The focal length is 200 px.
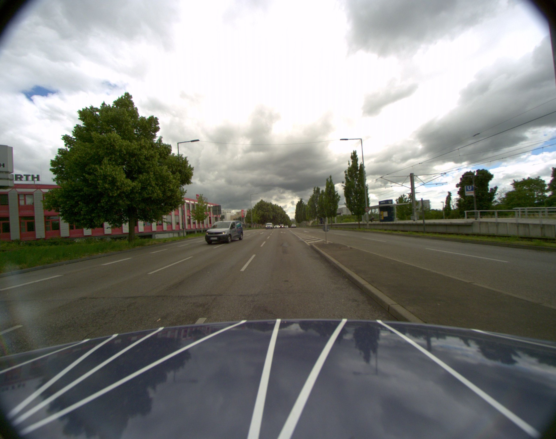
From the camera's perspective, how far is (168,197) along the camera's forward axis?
15611 mm

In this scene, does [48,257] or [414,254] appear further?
[48,257]

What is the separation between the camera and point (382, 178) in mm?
25587

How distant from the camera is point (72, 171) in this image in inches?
530

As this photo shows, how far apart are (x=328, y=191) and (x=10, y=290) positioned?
36190mm

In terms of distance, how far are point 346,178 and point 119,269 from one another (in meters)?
26.0

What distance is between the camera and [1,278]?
7.21 metres

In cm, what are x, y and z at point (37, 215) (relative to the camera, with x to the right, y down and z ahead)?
(-3095, -84, 2506)

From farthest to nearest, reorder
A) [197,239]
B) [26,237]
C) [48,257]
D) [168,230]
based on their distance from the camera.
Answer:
[168,230]
[26,237]
[197,239]
[48,257]

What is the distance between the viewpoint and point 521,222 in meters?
14.5

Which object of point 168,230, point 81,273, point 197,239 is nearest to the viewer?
point 81,273

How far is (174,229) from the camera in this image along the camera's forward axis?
38575 millimetres

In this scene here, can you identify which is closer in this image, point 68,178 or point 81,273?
point 81,273

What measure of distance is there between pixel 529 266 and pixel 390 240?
26.2ft

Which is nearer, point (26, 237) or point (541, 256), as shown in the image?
point (541, 256)

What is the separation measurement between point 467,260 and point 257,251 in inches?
348

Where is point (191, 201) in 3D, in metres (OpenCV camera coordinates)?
(-20.33, -4.69, 45.18)

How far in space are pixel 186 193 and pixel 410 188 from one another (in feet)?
90.5

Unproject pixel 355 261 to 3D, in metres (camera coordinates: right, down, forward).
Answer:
(2.72, 1.42, 6.97)

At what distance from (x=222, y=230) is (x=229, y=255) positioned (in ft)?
17.0

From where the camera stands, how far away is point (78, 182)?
14399 mm

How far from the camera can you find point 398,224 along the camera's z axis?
25704mm

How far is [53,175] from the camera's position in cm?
1465
